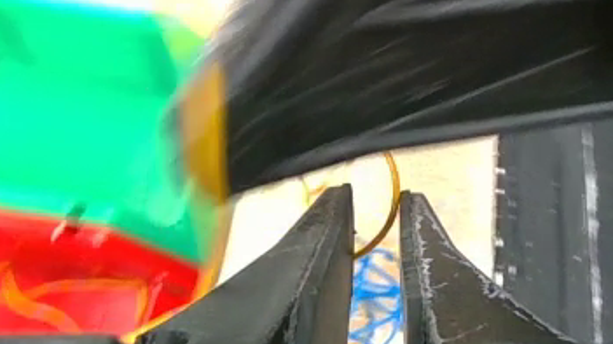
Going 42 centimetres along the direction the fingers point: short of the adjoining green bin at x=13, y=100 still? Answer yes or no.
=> no
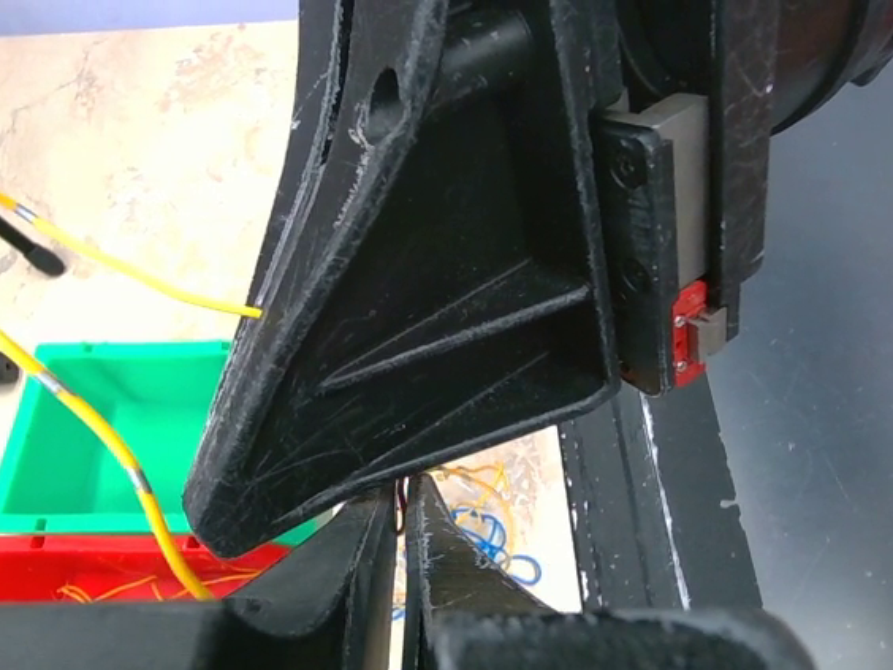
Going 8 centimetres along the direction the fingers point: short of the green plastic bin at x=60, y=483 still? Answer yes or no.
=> yes
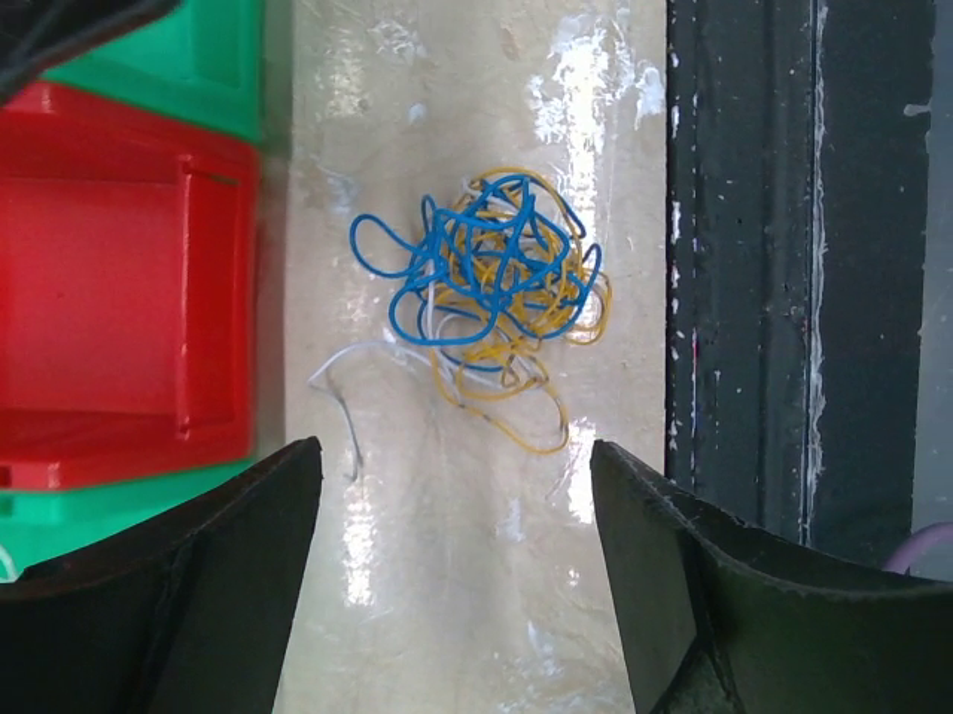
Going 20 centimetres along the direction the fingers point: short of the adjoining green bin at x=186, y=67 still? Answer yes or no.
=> no
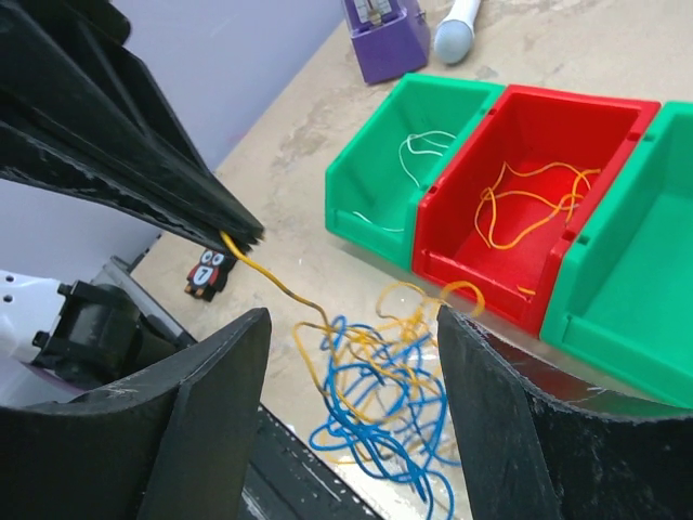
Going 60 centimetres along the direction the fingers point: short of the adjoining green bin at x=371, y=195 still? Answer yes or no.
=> no
